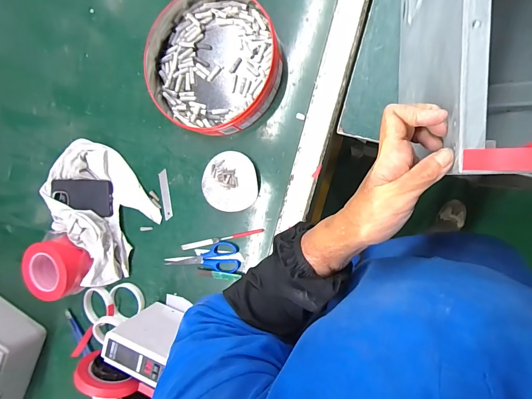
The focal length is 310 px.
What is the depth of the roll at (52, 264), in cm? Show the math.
Edges: (20, 265), (91, 265)
True size across the line of sight ≈ 15.1 cm
Size in the image = 91 - 20 = 71 px
Depth = focal length × true size / size in the image = 310 × 15.1 / 71 = 65.9 cm
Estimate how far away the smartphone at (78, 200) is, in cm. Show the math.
Edges: (52, 197), (113, 197)
True size across the line of sight ≈ 13.5 cm
Size in the image = 113 - 52 = 61 px
Depth = focal length × true size / size in the image = 310 × 13.5 / 61 = 68.6 cm
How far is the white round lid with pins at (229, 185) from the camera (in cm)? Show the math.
Edges: (231, 150), (230, 212)
True size across the line of sight ≈ 12.1 cm
Size in the image = √((231 - 230)² + (212 - 150)²) = 62 px
Depth = focal length × true size / size in the image = 310 × 12.1 / 62 = 60.5 cm
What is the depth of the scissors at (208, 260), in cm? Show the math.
Edges: (164, 259), (238, 269)
True size across the line of sight ≈ 15.4 cm
Size in the image = √((238 - 164)² + (269 - 259)²) = 75 px
Depth = focal length × true size / size in the image = 310 × 15.4 / 75 = 63.7 cm
